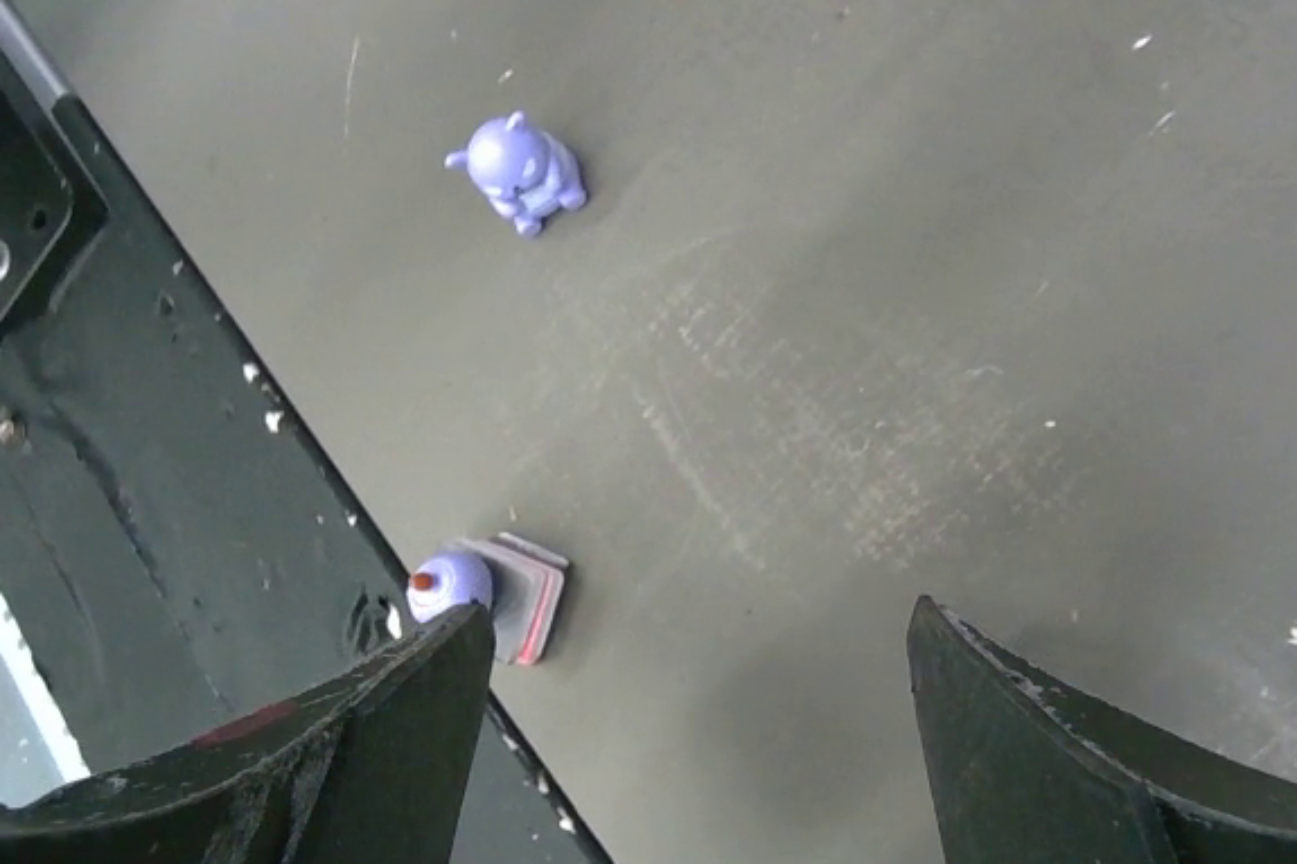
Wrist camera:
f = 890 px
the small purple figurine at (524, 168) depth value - 18.9 cm
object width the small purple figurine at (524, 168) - 2.5 cm
